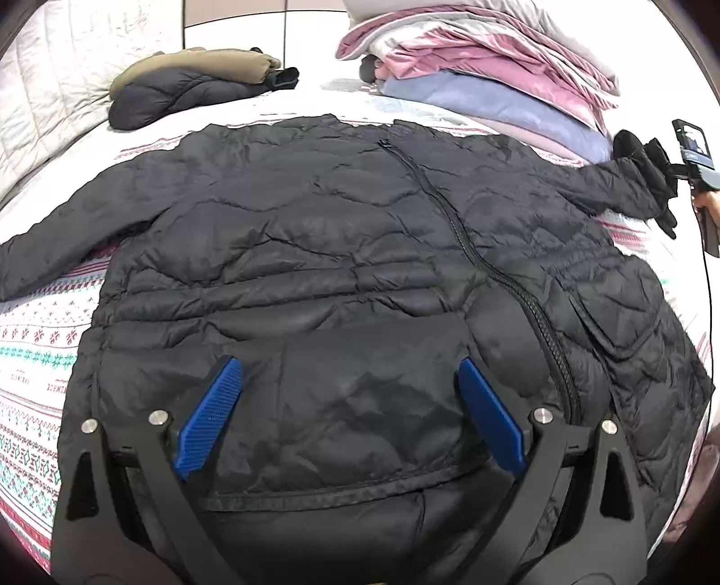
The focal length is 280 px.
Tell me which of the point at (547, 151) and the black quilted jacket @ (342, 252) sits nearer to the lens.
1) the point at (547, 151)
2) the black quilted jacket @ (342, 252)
2
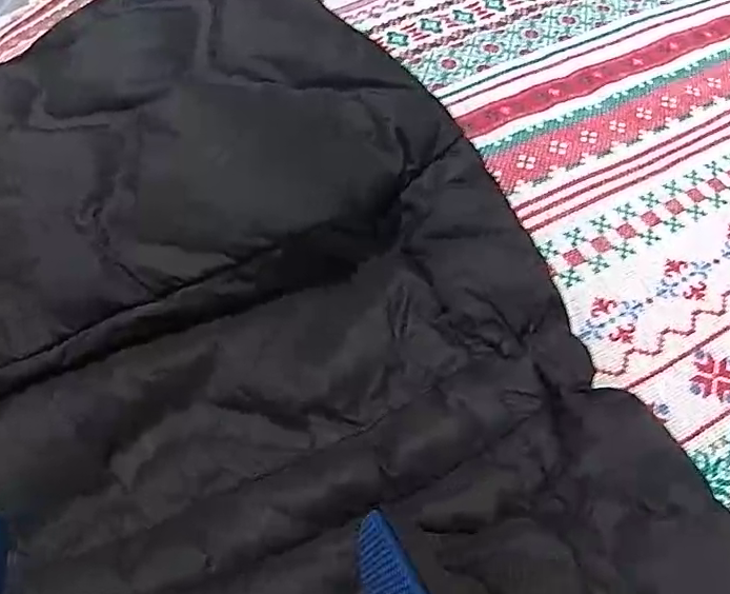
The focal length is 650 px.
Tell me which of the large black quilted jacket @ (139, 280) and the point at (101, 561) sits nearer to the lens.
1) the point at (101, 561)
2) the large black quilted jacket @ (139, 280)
1
